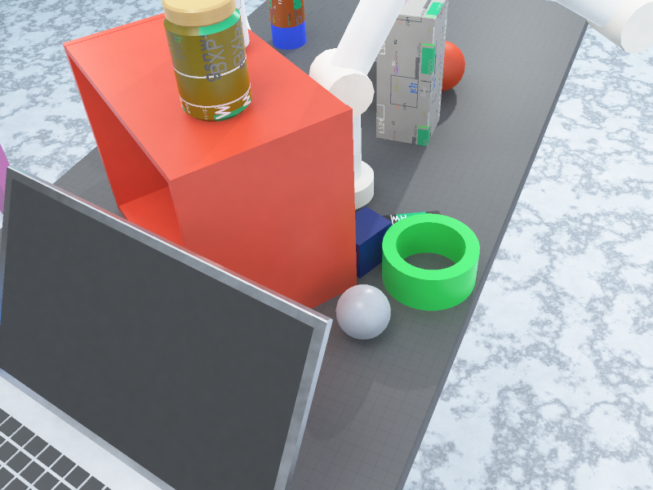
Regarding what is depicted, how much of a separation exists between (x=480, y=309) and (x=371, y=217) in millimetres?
1126

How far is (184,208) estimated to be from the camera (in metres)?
0.58

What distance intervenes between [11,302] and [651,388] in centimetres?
147.3

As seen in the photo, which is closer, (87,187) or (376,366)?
(376,366)

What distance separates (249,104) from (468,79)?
0.56 metres

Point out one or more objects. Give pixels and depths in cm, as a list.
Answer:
- box (411, 73): 89.7 cm
- jar (208, 57): 56.6 cm
- ball (363, 312): 68.4 cm

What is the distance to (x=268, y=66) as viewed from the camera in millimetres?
682

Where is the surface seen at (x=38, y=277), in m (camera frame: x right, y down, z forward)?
(-0.266, 0.030, 0.634)

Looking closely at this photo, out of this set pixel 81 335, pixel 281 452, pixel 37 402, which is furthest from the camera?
pixel 37 402

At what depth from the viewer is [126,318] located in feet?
1.91

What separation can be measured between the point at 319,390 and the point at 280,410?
6.67 inches

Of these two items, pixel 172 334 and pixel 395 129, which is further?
pixel 395 129

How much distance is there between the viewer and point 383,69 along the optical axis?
0.91 m

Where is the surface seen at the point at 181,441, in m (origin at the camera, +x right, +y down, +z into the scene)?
(-0.121, 0.164, 0.573)

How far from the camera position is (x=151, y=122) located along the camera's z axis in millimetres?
618

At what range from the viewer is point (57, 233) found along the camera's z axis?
0.61 meters

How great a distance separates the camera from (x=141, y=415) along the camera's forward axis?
59.3 centimetres

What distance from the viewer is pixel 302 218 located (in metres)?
0.67
